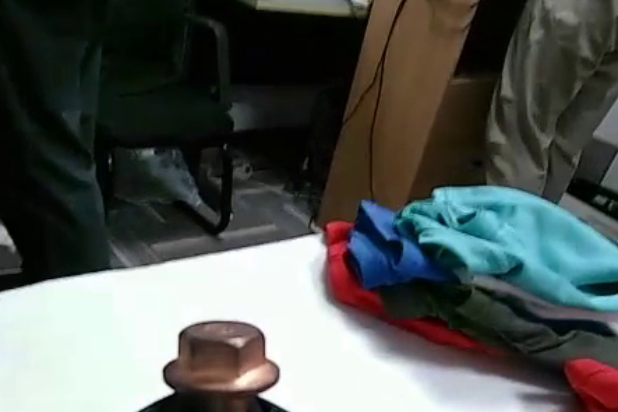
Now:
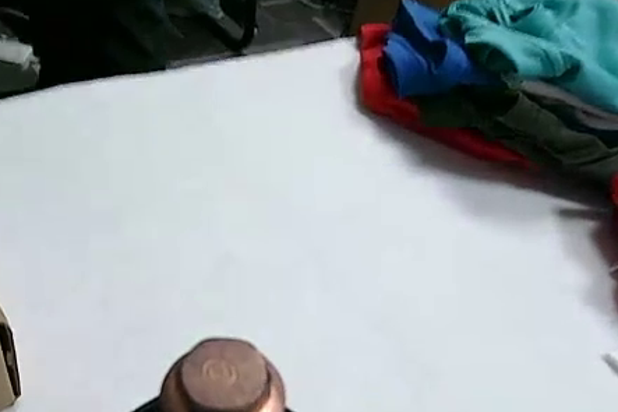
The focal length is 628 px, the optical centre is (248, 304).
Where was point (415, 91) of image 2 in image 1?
[377, 284]
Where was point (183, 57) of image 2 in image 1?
[163, 240]
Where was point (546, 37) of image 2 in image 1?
[490, 238]
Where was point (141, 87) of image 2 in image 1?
[125, 280]
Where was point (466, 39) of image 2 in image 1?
[420, 239]
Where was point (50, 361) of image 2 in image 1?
out of view
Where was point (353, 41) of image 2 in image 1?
[320, 237]
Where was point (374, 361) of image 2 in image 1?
out of view
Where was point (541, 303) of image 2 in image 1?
out of view
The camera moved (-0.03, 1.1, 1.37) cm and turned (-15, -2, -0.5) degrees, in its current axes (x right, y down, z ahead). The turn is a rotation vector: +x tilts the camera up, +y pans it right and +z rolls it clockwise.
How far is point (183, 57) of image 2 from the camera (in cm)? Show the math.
Same point in image 1: (163, 240)
Lens distortion: small
Without the rotation = (163, 240) rotated by (15, 2, 0.5) degrees = (182, 65)
Shift in y = 65 - 57 = 8 px, too small to triangulate
Estimated depth: about 192.3 cm
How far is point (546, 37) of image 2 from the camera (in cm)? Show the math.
Same point in image 1: (490, 238)
Lens distortion: small
Without the rotation = (490, 238) rotated by (15, 2, 0.5) degrees = (534, 63)
Shift in y = 63 - 37 = 26 px
Pixels from centre = 63 - 304 = -241 px
Depth = (focal length * move down - pixels from centre * move ahead) / shift = (628 * 1.1 - (-241) * 1.37) / 26 = (690.8 - (-330.17)) / 26 = 1020.97 / 26 = 39.3 cm
